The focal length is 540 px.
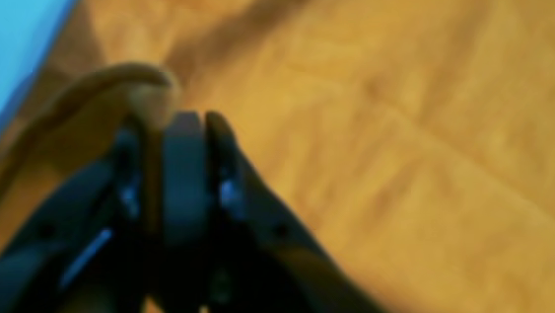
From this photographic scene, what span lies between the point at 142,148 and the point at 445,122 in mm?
110

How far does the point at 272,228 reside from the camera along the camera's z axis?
89mm

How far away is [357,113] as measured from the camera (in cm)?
17.0

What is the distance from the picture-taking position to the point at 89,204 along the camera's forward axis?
8.7cm

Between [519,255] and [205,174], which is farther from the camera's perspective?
[519,255]

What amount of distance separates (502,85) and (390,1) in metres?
0.047

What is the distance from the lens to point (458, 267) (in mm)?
188

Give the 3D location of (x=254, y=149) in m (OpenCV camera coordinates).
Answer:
(-0.007, -0.002, 0.160)

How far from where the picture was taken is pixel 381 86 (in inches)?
6.81

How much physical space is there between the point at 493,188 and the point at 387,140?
42 millimetres

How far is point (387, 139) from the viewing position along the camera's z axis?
6.87 inches

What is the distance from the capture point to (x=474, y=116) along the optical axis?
0.608 feet

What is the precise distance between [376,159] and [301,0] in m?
0.053

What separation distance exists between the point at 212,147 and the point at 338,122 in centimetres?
6.9

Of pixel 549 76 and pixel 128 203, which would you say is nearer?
pixel 128 203

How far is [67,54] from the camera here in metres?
0.137

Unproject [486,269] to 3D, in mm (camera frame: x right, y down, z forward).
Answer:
(67, 37, 191)

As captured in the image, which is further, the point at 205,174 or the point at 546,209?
the point at 546,209

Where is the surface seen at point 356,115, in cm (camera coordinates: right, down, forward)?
(2.2, -1.2, 17.0)

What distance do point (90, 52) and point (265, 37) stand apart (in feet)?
0.164

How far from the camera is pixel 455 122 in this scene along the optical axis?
18.3cm
